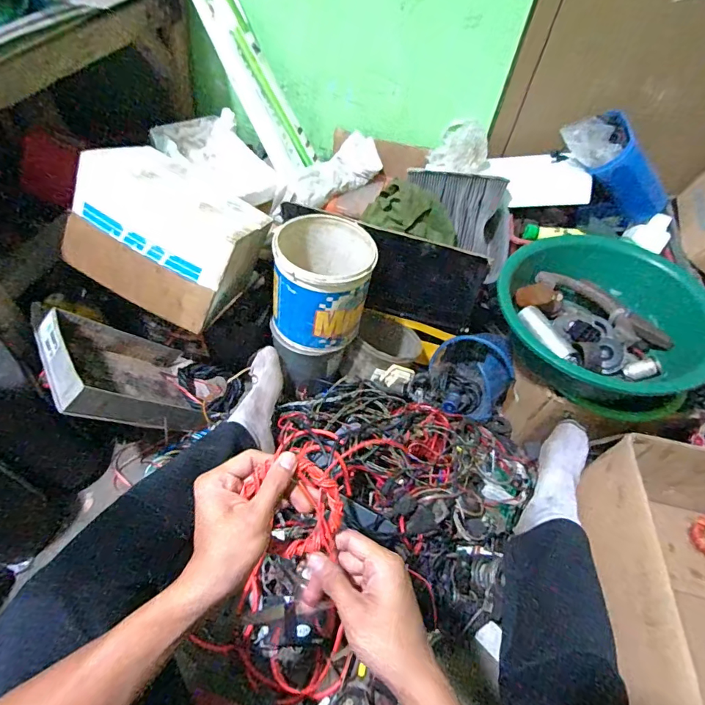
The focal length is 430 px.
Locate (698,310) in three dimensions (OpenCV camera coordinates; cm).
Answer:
(57.6, -6.9, 72.6)

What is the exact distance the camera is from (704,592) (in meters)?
0.762

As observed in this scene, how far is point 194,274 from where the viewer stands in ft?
2.320

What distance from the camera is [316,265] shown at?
881mm

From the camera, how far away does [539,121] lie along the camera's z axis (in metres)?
0.970

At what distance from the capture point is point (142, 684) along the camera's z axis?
0.312m

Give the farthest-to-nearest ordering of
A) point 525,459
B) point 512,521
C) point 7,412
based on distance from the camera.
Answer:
point 525,459
point 512,521
point 7,412

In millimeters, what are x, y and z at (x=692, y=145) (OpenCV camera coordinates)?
(717, -437, 928)

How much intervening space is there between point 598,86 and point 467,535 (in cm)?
94.2

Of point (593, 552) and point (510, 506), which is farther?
point (510, 506)

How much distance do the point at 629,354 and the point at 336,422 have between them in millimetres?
550

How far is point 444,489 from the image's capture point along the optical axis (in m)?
0.744

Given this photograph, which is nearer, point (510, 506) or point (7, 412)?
point (7, 412)

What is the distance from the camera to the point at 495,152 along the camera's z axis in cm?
102.0

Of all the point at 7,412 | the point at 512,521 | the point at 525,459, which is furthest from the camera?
the point at 525,459

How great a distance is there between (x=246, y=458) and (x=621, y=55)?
1.052 metres

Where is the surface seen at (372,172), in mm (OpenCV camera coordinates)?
(46, -432, 1035)

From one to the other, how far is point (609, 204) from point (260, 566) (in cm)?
100.0

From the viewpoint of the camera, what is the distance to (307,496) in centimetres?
37.1

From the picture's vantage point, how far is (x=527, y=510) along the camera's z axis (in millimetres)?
745

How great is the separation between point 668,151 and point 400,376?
29.55 inches

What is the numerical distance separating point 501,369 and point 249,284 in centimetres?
55.4

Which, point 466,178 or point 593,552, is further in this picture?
point 466,178
